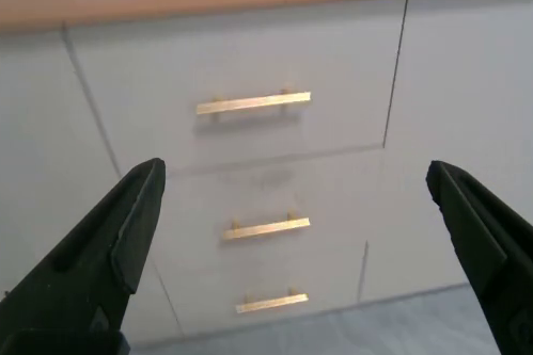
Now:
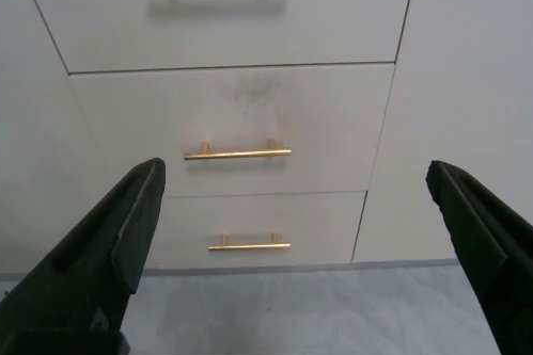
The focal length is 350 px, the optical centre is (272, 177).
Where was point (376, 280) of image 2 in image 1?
[381, 316]
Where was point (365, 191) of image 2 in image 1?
[366, 242]
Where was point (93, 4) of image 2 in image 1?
[156, 131]
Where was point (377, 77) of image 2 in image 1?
[371, 156]
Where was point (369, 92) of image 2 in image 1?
[365, 167]
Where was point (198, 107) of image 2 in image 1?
[232, 194]
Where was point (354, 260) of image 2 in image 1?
[360, 300]
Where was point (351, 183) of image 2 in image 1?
[354, 237]
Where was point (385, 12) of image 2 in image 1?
[374, 113]
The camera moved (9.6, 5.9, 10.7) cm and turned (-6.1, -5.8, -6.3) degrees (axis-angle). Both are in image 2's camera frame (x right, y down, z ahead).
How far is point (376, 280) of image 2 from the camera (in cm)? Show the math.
Same point in image 1: (381, 316)
Lens distortion: small
Corrected for the turn = (381, 316) rotated by (6.1, 5.8, 6.3) degrees = (402, 291)
Disparity in x = 402 − 376 = 26 px
Pixels from centre = 402 − 272 = 130 px
Depth = (focal length × move right − pixels from centre × move ahead) / disparity = (350 × 9.6 − 130 × 10.7) / 26 = (3360 − 1391) / 26 = 1969 / 26 = 75.7 cm
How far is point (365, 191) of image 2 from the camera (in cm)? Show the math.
Same point in image 1: (366, 242)
Lens distortion: small
Corrected for the turn = (366, 242) rotated by (6.1, 5.8, 6.3) degrees = (397, 218)
Disparity in x = 397 − 365 = 32 px
Pixels from centre = 397 − 272 = 125 px
Depth = (focal length × move right − pixels from centre × move ahead) / disparity = (350 × 9.6 − 125 × 10.7) / 32 = (3360 − 1337.5) / 32 = 2022.5 / 32 = 63.2 cm
